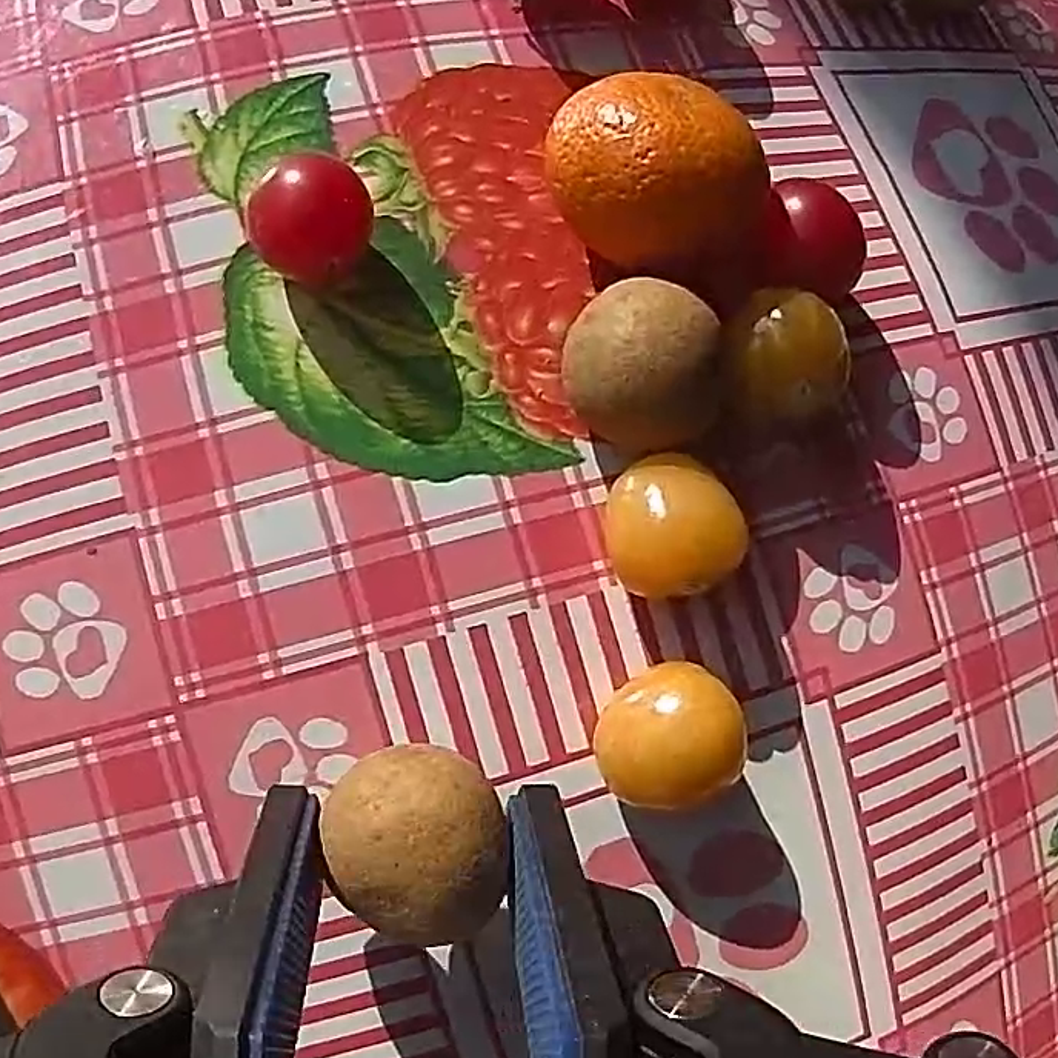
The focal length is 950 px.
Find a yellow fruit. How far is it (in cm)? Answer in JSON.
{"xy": [674, 729], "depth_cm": 12.8}
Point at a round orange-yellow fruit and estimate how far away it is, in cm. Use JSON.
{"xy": [655, 174], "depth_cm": 12.7}
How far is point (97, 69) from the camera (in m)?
0.153
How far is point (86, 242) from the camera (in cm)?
14.8
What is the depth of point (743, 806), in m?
0.146
